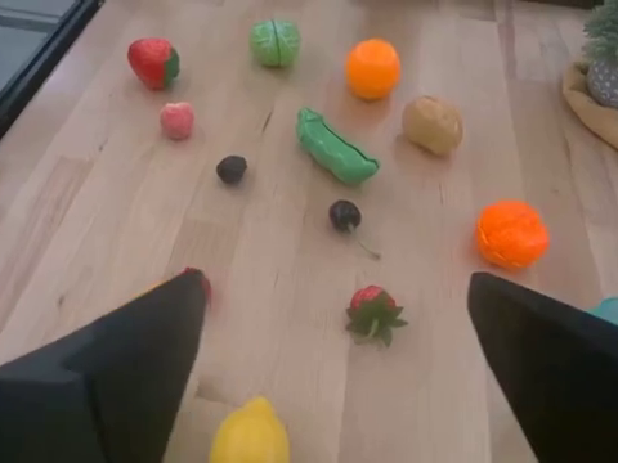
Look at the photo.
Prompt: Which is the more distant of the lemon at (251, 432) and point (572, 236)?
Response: The more distant is point (572, 236).

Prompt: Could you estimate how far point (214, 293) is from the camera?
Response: Looks like 30 cm.

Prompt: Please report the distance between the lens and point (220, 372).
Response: 27 cm, roughly.

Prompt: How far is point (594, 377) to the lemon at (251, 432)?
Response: roughly 19 cm

